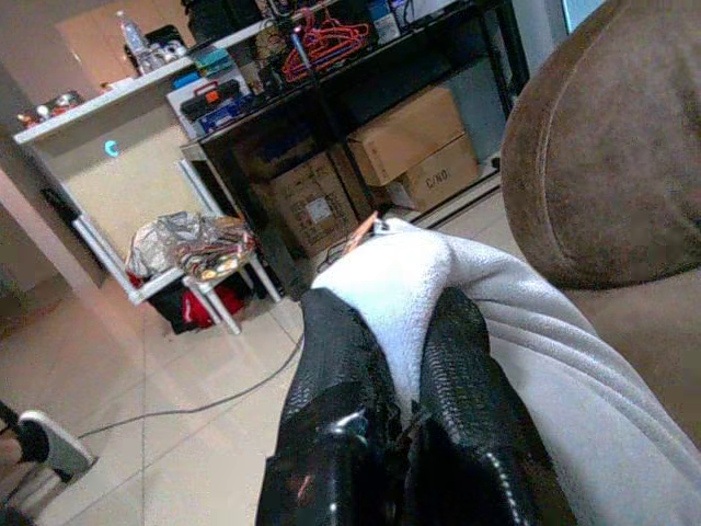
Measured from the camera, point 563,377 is 10.5 centimetres away.
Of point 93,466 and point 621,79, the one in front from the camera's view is point 621,79.
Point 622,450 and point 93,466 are 161.6 centimetres apart.
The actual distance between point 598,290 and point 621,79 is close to 22.4 centimetres.
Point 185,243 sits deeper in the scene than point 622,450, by 139.8 centimetres.
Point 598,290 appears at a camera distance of 50.5 centimetres.
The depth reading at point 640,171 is 46.1 centimetres.
